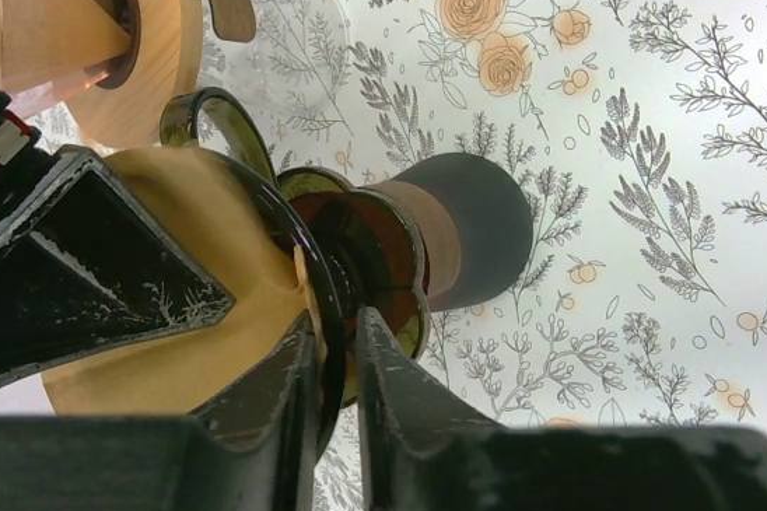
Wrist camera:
fingertips → the brown paper coffee filter @ (171,375) (cm) = 6.3
